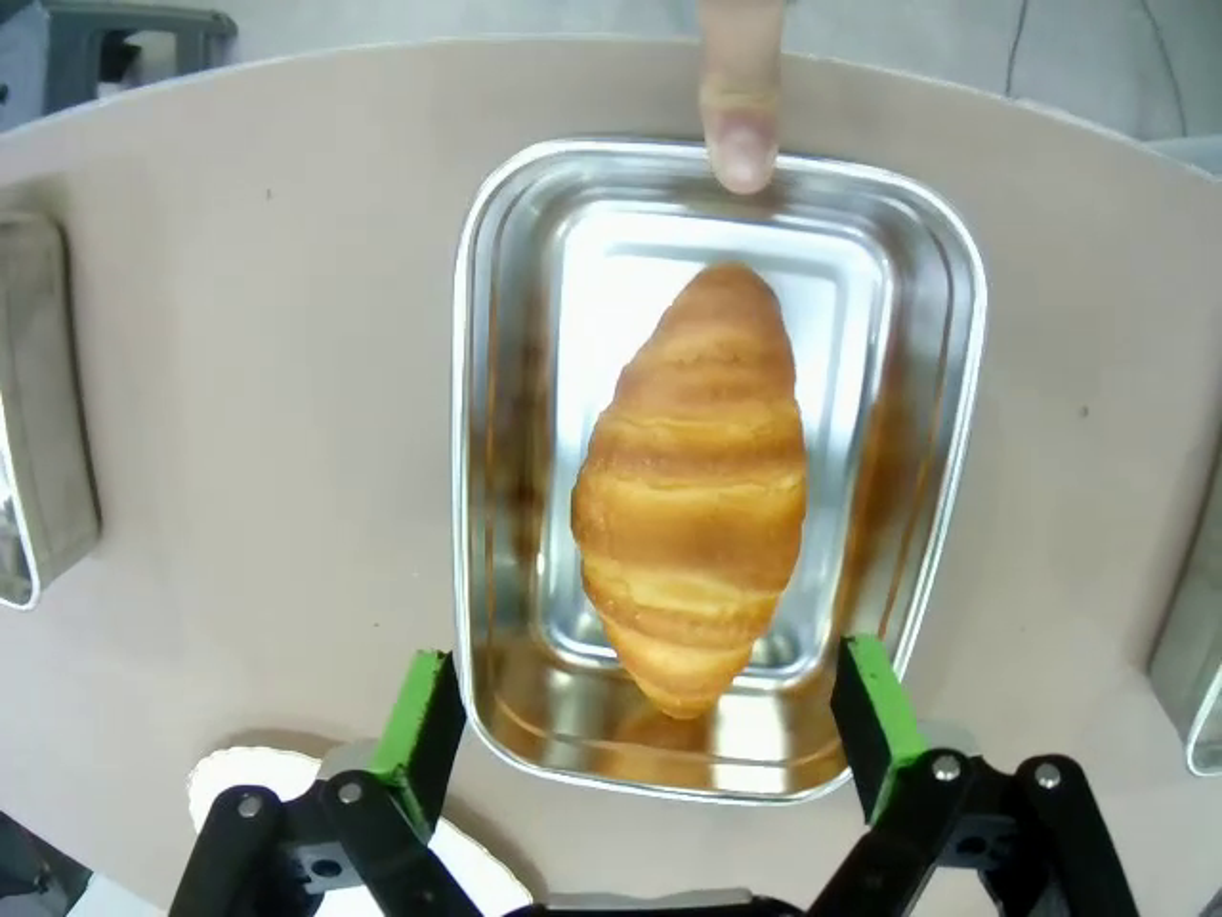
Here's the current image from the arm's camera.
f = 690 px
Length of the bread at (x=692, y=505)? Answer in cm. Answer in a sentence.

It comes to about 12.7 cm.

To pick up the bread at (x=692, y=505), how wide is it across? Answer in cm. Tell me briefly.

Maybe 6.4 cm.

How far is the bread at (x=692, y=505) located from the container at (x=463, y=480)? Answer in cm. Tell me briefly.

About 6.0 cm.

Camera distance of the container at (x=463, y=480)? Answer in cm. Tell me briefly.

About 17.5 cm from the camera.

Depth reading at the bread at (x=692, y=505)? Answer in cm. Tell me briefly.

Roughly 18.0 cm.

